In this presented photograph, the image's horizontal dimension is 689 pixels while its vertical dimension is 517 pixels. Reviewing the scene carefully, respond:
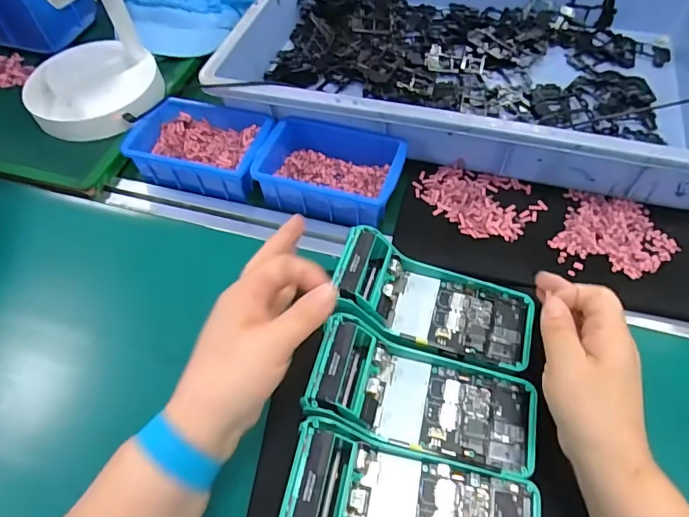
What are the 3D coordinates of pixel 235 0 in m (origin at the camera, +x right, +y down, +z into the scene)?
(-0.152, -0.361, 0.650)

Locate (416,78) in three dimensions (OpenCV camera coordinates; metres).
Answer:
(0.089, -0.221, 0.571)

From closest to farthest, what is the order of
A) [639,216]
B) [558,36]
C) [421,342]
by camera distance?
1. [421,342]
2. [639,216]
3. [558,36]

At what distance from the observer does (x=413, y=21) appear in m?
0.648

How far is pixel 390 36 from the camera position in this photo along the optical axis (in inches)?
24.65

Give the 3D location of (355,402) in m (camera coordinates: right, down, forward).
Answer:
(0.008, 0.102, 0.331)

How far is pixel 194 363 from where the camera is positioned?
0.284m

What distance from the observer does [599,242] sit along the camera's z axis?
453 millimetres

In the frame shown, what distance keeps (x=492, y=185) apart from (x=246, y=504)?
1.252 ft

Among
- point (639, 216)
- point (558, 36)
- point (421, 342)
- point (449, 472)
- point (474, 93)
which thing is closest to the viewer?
point (449, 472)

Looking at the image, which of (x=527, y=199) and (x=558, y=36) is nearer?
(x=527, y=199)

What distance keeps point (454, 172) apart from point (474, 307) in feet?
0.557

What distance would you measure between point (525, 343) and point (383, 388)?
12.4cm

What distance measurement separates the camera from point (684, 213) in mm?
471

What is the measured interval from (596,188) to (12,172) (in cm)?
62.0

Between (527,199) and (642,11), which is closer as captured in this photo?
(527,199)

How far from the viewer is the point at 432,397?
36.9cm

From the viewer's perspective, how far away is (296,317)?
288 mm

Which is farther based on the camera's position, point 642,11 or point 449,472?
point 642,11

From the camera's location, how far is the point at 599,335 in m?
0.312

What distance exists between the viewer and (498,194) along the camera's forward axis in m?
0.494

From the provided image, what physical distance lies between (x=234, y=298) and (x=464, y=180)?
0.311m

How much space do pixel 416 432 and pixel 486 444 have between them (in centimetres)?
5.1
